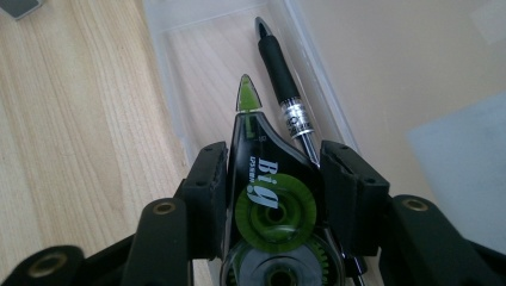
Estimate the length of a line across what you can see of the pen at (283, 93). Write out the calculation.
Actual span ≈ 1.1 cm
Edge pixels: (276, 96), (296, 88)
Apparent span = √((296 - 276)² + (96 - 88)²) = 22 px
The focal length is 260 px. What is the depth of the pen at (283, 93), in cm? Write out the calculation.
Distance = focal length · actual span / apparent span = 260 · 1.1 / 22 = 13.0 cm
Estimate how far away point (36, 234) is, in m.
0.127
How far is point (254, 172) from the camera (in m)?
0.092
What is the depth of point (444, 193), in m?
0.131
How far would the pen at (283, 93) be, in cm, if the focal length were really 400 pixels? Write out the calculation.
Distance = focal length · actual span / apparent span = 400 · 1.1 / 22 = 20.0 cm
